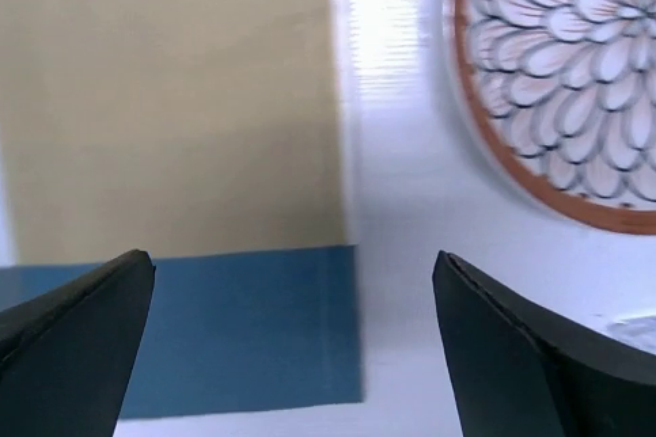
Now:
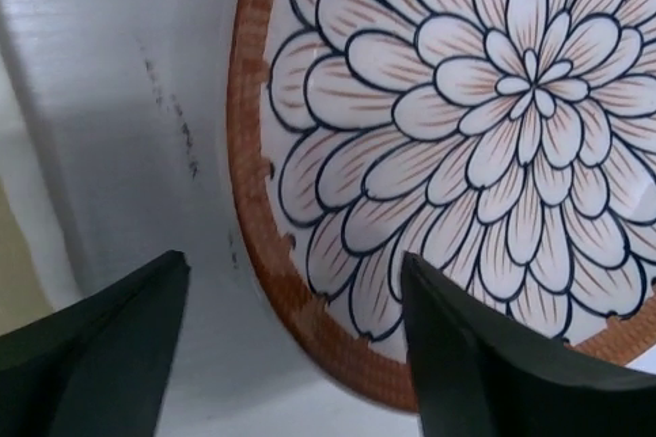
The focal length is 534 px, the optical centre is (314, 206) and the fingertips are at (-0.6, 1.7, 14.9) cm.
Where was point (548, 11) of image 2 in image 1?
out of view
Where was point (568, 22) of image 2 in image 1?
out of view
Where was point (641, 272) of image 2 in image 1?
out of view
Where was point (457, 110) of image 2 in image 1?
[587, 24]
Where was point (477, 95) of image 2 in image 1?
[603, 16]
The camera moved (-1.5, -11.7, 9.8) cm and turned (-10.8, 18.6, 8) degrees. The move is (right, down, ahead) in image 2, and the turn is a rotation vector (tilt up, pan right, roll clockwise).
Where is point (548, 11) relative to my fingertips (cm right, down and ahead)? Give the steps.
In image 1: out of view, so can't triangulate
Depth by eye ≈ 16.0 cm
Right of the camera = (x - centre x) · depth / focal length = (548 - 314) · 16.0 / 534 = 7.0 cm
Down from the camera = (y - centre y) · depth / focal length = (11 - 206) · 16.0 / 534 = -5.8 cm
Offset = (right, down, depth) - fingertips = (7.0, -5.8, 16.0) - (-0.6, 1.7, 14.9) = (7.6, -7.5, 1.1) cm
Would the fingertips close on that exact spot? no
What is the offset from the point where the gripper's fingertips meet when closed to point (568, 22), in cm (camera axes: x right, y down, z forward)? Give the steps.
In image 1: out of view, so can't triangulate
Depth by eye ≈ 16.4 cm
Right of the camera = (x - centre x) · depth / focal length = (568 - 314) · 16.4 / 534 = 7.8 cm
Down from the camera = (y - centre y) · depth / focal length = (22 - 206) · 16.4 / 534 = -5.7 cm
Offset = (right, down, depth) - fingertips = (7.8, -5.7, 16.4) - (-0.6, 1.7, 14.9) = (8.4, -7.4, 1.5) cm
Would the fingertips close on that exact spot? no
